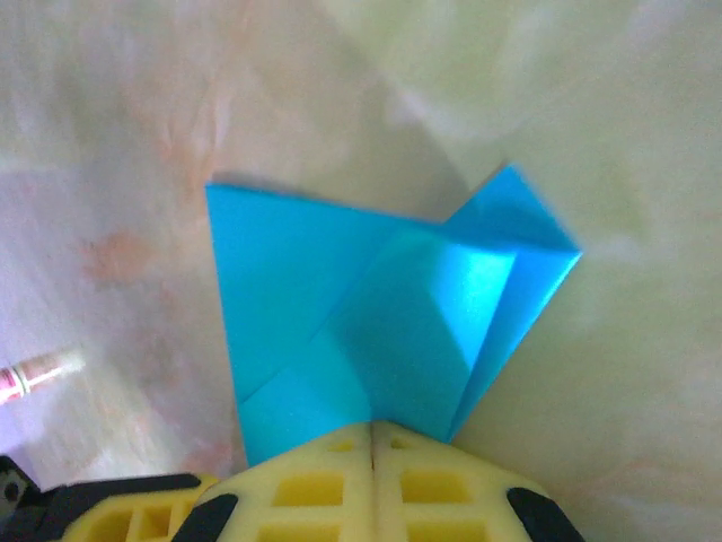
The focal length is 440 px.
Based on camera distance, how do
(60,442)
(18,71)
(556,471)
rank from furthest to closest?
(60,442) > (18,71) > (556,471)

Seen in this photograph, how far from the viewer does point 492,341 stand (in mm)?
69

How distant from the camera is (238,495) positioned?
64 millimetres

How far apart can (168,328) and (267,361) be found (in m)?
0.055

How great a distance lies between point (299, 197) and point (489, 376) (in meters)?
0.049

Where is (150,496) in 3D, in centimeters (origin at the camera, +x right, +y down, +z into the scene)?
(-6.3, 6.6, 12.9)

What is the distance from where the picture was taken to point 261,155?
0.300 feet

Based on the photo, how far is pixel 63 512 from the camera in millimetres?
123

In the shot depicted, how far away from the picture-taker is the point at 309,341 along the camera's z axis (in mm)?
99

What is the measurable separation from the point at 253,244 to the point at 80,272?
13.2 cm

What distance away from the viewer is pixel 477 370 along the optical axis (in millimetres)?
72

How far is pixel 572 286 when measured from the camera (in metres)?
0.059

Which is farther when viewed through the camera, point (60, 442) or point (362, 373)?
point (60, 442)

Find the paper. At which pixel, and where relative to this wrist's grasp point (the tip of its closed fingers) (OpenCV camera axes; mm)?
(361, 294), offset (-2, -32, -9)

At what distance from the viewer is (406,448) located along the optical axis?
78 mm

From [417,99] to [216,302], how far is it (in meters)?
0.082

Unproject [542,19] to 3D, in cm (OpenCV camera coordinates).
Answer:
(2.1, -3.0, 5.2)

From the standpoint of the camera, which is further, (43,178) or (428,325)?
(43,178)
